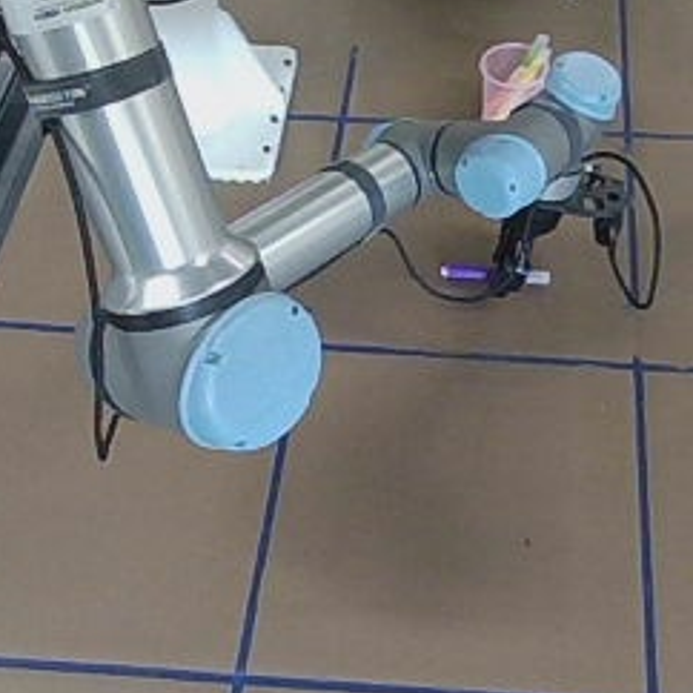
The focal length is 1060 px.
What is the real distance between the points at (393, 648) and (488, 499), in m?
0.19
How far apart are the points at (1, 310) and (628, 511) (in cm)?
78.0
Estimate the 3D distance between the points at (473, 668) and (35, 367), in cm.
61.6
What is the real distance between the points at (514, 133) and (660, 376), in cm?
37.8
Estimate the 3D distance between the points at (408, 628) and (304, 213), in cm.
41.8
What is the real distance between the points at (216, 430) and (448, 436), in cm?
47.8
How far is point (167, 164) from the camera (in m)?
0.69
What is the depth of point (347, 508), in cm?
112.9
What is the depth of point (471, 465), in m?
1.16
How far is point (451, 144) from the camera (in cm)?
103.9
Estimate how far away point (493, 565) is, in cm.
109.2
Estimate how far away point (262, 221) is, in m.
0.95
